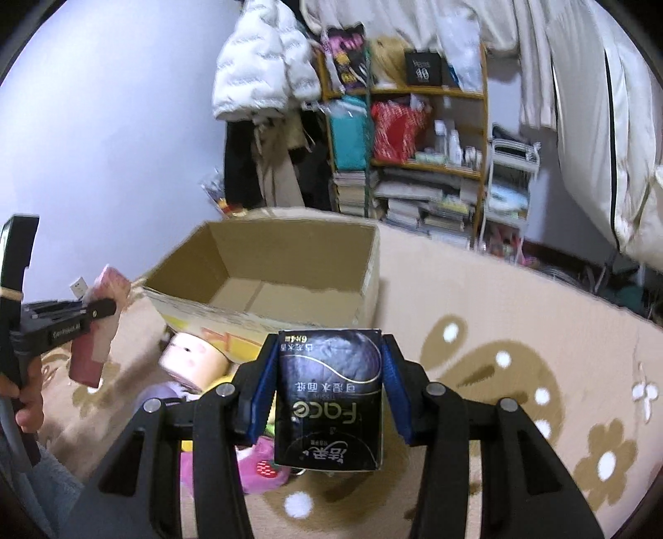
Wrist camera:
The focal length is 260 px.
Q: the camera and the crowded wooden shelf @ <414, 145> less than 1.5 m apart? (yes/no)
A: yes
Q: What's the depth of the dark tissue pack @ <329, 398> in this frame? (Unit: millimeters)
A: 92 mm, roughly.
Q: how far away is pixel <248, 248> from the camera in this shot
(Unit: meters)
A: Its depth is about 0.34 m.
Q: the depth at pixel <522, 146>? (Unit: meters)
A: 0.62 m.
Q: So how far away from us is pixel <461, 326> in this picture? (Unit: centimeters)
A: 29 cm, roughly.
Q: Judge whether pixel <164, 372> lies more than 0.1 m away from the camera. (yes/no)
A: yes
